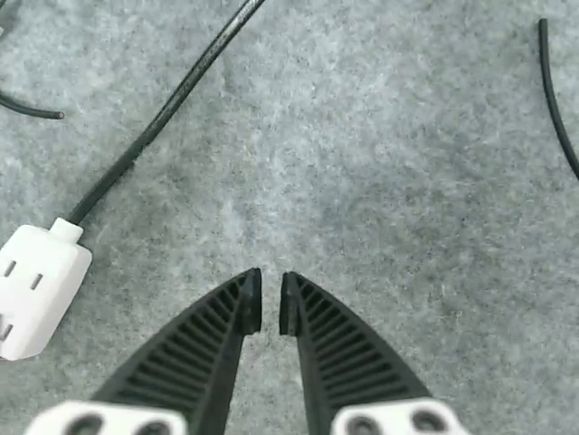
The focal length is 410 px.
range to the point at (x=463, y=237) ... 0.188 m
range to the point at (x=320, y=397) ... 0.084 m
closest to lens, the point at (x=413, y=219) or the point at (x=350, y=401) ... The point at (x=350, y=401)
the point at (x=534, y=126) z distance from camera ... 0.189 m
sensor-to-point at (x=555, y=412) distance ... 0.186 m
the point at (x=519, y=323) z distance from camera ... 0.187 m
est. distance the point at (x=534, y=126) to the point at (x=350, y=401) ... 0.167 m
